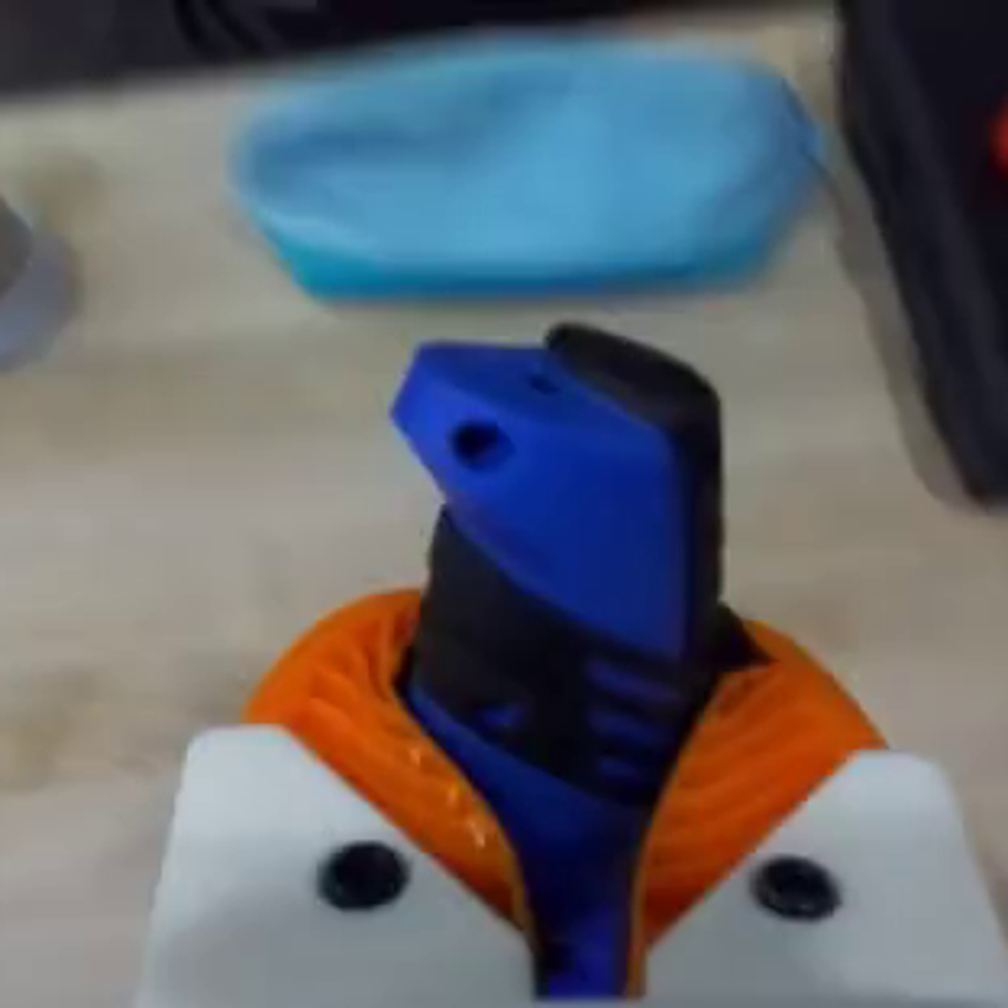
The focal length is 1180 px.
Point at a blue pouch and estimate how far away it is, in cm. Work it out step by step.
Location: (518, 163)
Edge pixels: (233, 178), (818, 151)
Size in pixels = √((818 − 233)² + (178 − 151)²) = 586 px
Physical size ≈ 23.8 cm
Depth = focal length × physical size ÷ size in pixels = 1180 × 23.8 ÷ 586 = 47.9 cm
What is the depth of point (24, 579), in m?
0.469
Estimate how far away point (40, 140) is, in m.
0.538
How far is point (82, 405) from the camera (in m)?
0.496
